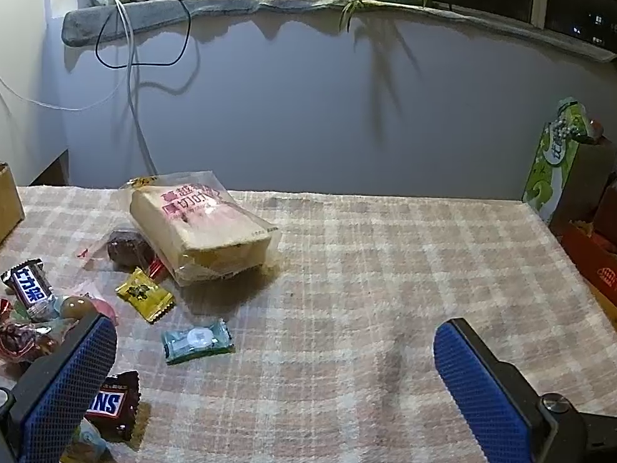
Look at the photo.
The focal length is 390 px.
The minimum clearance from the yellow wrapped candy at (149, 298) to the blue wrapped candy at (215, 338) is 22 mm.
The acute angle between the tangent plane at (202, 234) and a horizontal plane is 13°.
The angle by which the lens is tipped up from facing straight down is 54°.
